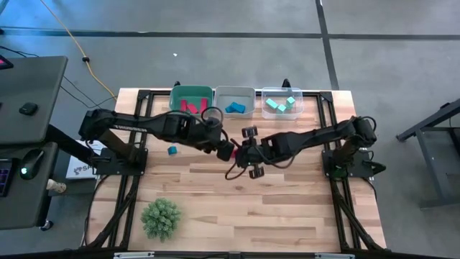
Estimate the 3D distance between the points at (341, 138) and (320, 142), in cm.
5.9
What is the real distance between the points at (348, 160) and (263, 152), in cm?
42.1
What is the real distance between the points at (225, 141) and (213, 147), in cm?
4.9
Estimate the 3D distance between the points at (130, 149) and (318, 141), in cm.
69.0
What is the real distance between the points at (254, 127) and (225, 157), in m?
0.162
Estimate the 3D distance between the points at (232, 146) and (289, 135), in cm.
17.6
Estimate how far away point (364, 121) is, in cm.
67.8
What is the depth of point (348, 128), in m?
0.629
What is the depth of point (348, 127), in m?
0.630
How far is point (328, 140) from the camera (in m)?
0.633
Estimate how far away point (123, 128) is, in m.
0.642
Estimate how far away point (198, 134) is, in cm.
64.2
